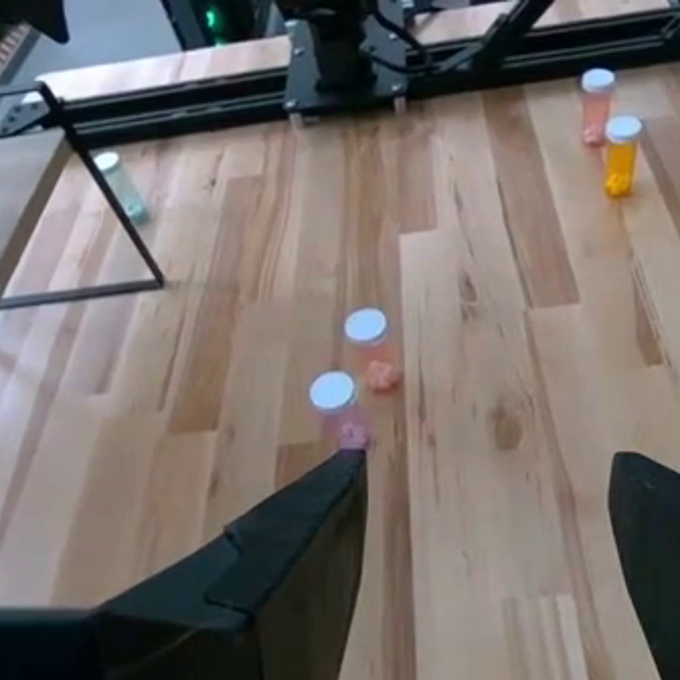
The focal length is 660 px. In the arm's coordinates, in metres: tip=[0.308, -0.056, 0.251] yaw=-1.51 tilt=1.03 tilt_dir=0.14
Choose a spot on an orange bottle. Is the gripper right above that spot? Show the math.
Orange bottle: at (371, 349)
Going straight down, the gripper lands: below the image
Offset right in the image ≈ -0.084 m
Offset up in the image ≈ 0.219 m
Image right, in the arm's axes = (cos(yaw), sin(yaw)) = (cos(-1.51), sin(-1.51)) = (0.061, -0.998)
Image up, in the arm's axes = (-sin(yaw), cos(yaw)) = (0.998, 0.061)
Move = offset right × image right + offset up × image up = -0.084 × (0.061, -0.998) + 0.219 × (0.998, 0.061) = (0.213, 0.097) m
New position = tip + move = (0.308, -0.056) + (0.213, 0.097) = (0.521, 0.041) m
Distance to move = √(0.213² + 0.097²) = 0.234 m
Lined up (within 0.02 m)? 0.234 ≥ 0.02, so no
